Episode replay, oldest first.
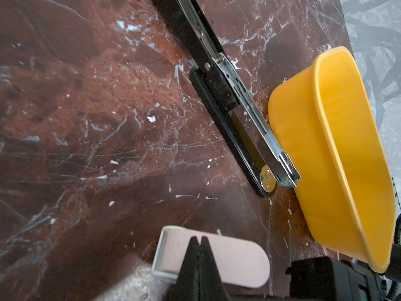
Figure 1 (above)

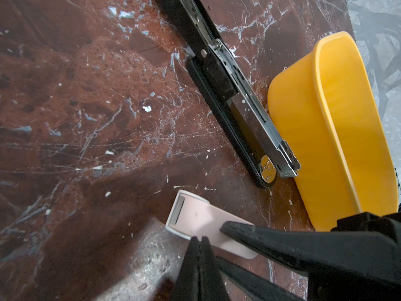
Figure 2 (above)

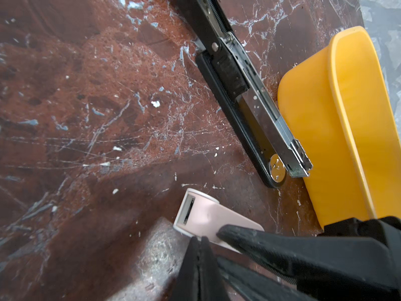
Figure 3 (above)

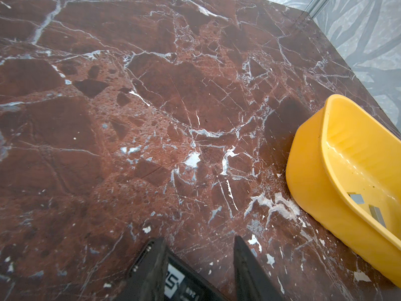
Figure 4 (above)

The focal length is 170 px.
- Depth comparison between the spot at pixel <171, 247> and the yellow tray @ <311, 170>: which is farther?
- the yellow tray @ <311, 170>
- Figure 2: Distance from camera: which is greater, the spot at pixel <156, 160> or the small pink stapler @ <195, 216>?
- the spot at pixel <156, 160>
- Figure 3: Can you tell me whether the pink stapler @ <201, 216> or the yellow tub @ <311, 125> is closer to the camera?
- the pink stapler
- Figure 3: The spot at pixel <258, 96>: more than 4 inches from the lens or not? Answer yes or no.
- yes
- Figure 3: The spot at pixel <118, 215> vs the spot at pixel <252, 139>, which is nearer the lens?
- the spot at pixel <118, 215>
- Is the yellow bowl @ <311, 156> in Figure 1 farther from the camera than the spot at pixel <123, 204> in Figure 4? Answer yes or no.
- yes
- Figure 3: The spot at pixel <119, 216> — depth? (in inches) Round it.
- roughly 4 inches
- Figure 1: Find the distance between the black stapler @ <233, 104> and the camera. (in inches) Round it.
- roughly 6 inches
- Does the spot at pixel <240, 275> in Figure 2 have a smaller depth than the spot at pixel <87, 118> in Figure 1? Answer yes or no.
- yes
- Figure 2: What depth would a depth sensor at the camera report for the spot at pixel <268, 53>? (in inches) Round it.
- roughly 9 inches
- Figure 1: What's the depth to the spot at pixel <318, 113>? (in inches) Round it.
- roughly 6 inches
